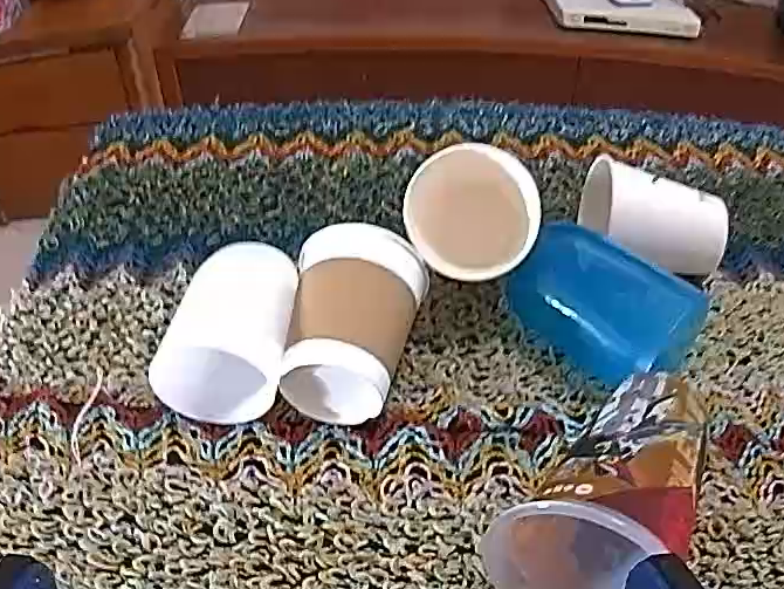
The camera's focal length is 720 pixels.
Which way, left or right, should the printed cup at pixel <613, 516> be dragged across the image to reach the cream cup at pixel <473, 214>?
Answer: left
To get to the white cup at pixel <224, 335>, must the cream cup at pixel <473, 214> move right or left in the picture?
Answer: left
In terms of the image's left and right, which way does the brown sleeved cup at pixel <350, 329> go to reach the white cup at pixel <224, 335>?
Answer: left
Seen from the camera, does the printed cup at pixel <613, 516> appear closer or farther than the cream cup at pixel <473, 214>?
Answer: closer
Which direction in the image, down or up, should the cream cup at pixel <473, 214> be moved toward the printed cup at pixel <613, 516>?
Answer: down
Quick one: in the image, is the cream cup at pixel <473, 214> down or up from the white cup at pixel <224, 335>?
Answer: up
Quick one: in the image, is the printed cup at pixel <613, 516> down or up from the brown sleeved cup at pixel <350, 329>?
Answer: down
